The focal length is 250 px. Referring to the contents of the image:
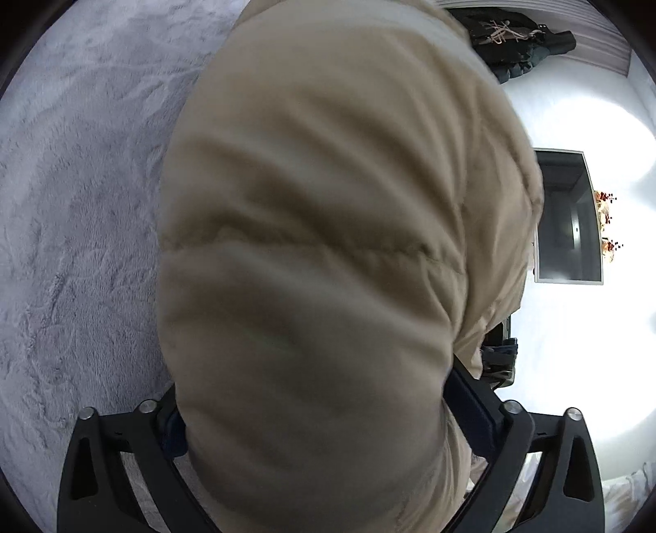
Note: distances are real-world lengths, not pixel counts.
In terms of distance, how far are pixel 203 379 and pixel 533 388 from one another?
159.9 centimetres

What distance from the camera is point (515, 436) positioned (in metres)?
0.051

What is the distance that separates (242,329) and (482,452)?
0.291 ft

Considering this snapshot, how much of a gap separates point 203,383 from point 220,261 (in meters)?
0.033

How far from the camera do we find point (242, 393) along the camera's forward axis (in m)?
0.057

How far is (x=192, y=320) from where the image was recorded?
0.199 ft

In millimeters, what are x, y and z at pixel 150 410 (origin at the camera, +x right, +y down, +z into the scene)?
(-61, 45, 62)

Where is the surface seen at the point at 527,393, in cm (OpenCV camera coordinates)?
(110.6, 63.6, 100.0)

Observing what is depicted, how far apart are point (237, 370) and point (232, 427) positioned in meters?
0.017

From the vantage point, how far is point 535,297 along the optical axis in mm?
1044

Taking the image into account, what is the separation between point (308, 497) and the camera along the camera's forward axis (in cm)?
5.1

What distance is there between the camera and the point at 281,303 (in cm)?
5.7

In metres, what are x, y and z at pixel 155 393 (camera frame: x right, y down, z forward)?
(-0.085, 0.055, 0.093)

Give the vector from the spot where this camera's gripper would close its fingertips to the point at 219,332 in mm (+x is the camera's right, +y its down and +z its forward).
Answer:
(-28, -21, -71)

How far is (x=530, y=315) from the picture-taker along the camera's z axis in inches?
41.47

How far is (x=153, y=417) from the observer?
0.060 meters

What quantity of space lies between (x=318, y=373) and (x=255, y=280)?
0.027 meters

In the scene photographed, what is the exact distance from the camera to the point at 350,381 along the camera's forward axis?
0.059m
